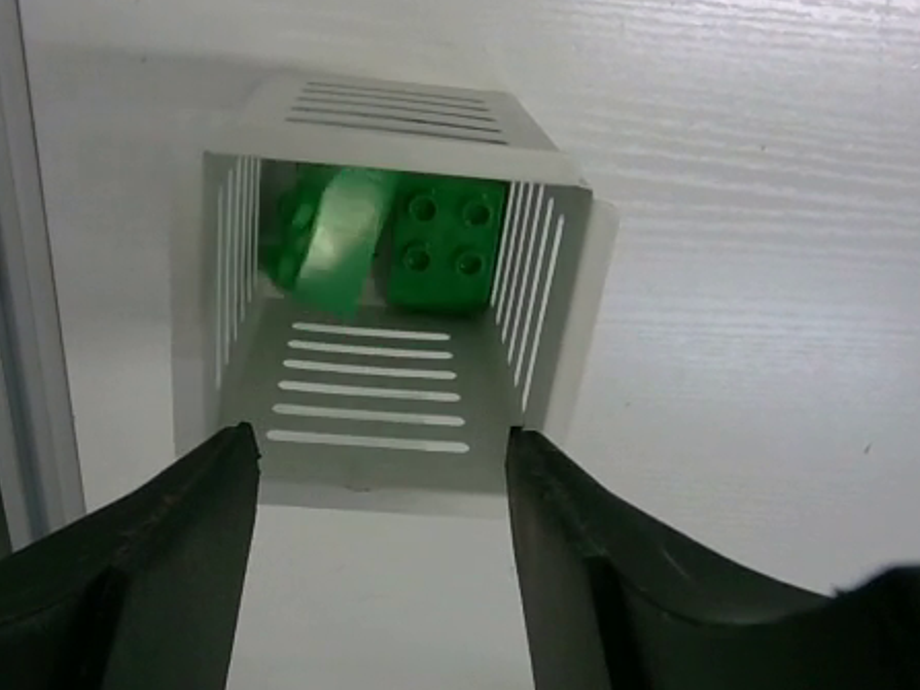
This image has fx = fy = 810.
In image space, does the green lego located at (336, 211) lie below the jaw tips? No.
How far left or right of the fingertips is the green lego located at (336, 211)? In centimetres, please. 1.4cm left.
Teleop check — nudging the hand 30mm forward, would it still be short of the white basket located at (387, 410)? Yes.
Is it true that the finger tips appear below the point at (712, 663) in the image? No.
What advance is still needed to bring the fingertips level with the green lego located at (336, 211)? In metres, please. 0.091m.
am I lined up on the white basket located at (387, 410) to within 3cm No.
